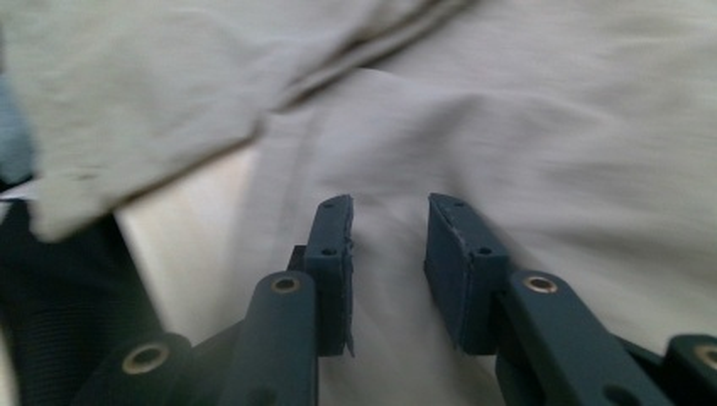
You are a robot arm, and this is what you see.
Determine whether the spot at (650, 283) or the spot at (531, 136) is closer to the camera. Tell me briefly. The spot at (650, 283), by the look of it.
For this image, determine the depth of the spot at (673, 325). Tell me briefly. Roughly 9.7 cm from the viewpoint.
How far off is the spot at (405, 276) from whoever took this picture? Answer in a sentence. It's roughly 12.0 cm from the lens.
